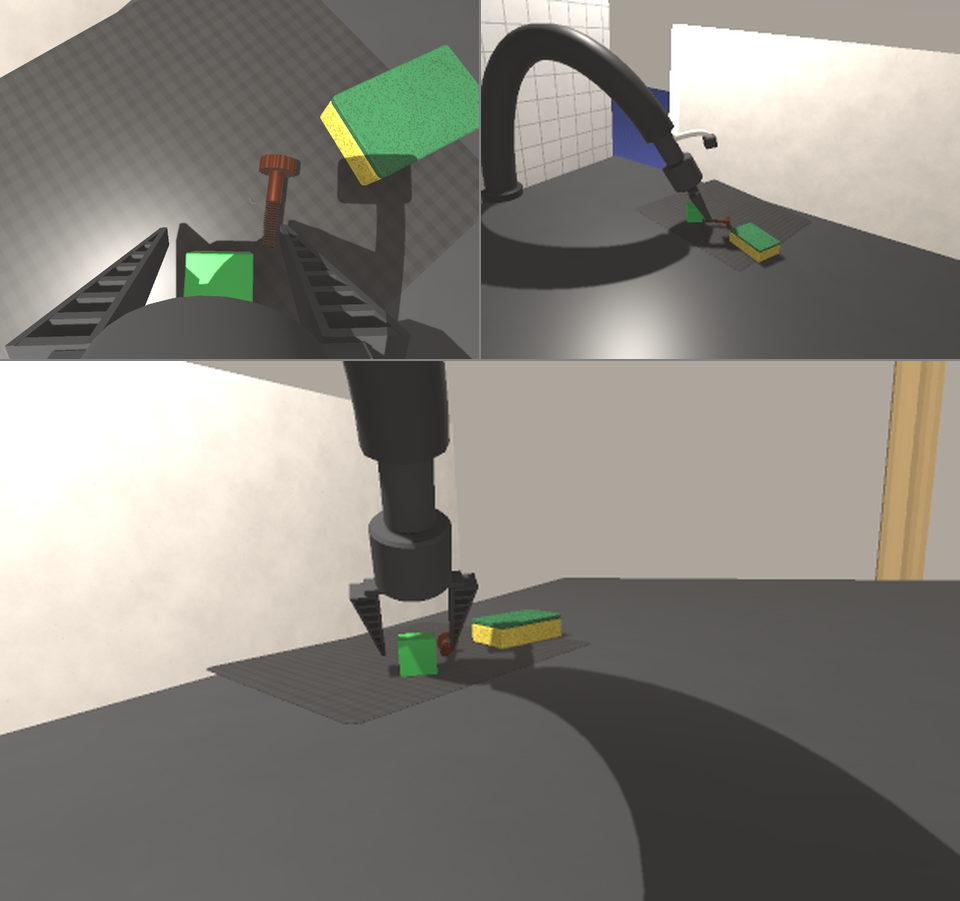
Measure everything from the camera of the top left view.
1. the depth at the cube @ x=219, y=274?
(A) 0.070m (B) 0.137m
B
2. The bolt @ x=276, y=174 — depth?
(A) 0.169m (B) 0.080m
A
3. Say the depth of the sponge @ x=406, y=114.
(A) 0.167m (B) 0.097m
A
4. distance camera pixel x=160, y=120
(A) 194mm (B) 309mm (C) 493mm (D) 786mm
A
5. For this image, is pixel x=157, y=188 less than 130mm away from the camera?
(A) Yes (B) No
B
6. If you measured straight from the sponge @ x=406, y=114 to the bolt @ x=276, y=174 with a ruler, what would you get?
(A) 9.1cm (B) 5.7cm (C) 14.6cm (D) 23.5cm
A
